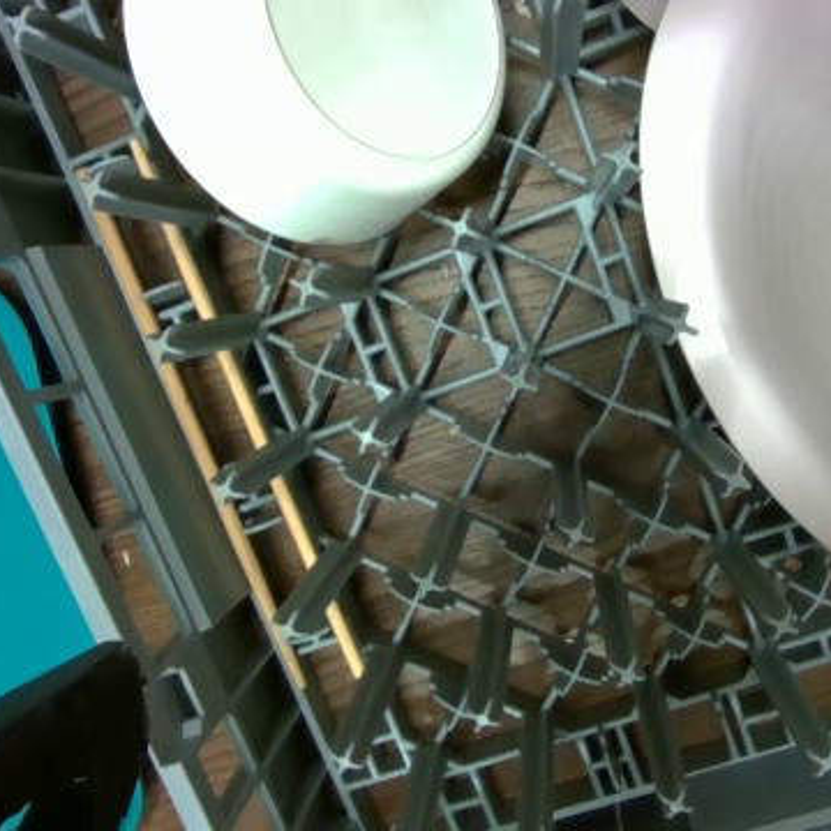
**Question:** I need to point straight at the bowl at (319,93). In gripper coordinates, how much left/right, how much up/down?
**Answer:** Left: 49 mm, up: 66 mm.

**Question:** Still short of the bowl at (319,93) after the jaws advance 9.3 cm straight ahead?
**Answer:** Yes.

